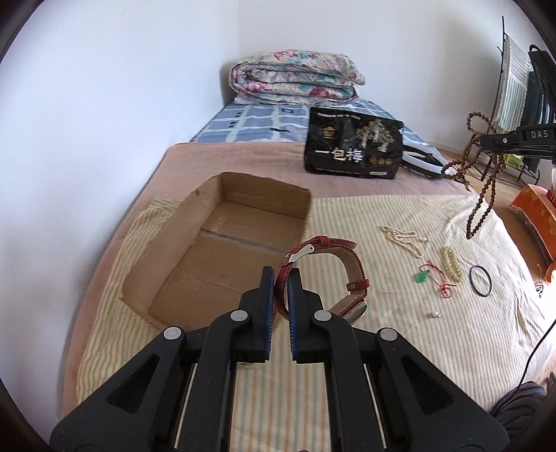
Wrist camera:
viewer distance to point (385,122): 41.5 centimeters.
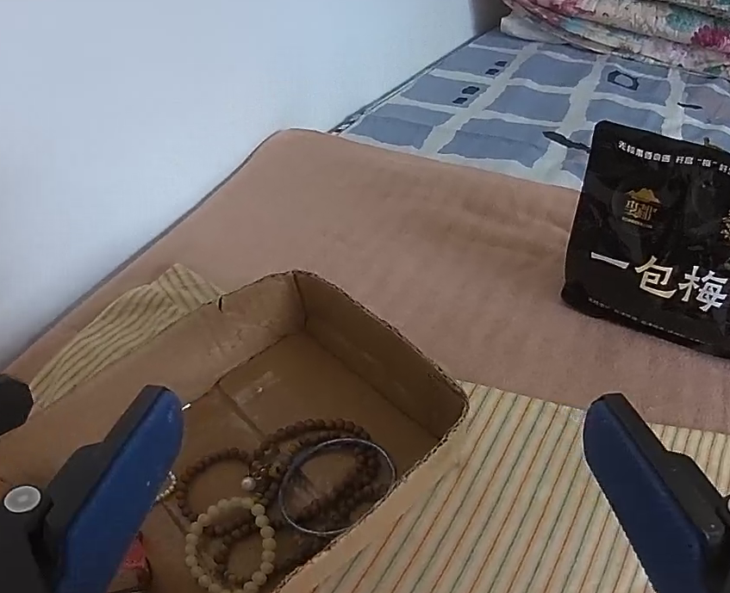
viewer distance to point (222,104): 55.1 centimeters.
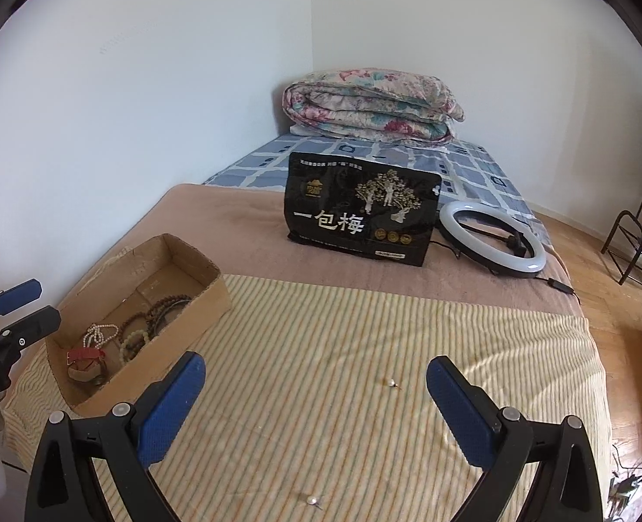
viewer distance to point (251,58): 77.1 centimeters.
